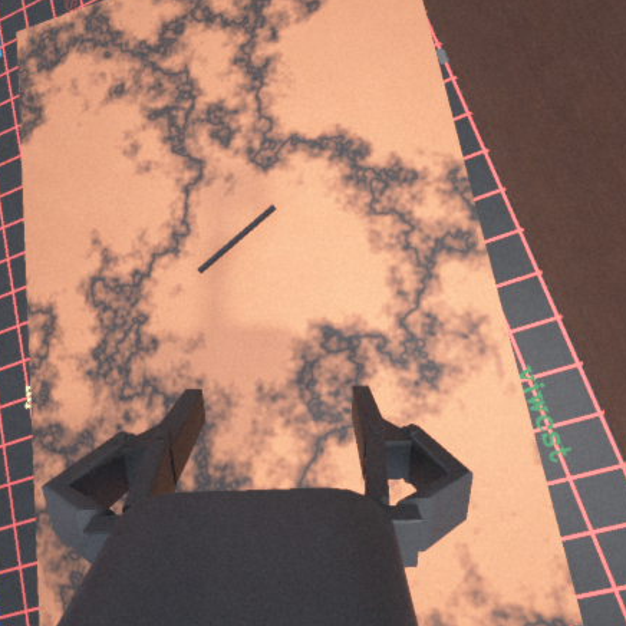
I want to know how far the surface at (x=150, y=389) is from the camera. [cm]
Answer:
30.0 cm, roughly.
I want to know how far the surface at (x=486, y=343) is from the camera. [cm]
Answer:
24.5 cm, roughly.
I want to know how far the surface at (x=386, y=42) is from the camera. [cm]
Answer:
26.7 cm, roughly.
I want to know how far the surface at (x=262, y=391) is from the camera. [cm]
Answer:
27.9 cm, roughly.
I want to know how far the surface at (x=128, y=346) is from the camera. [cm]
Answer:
30.6 cm, roughly.
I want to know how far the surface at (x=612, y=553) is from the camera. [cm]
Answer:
22.7 cm, roughly.
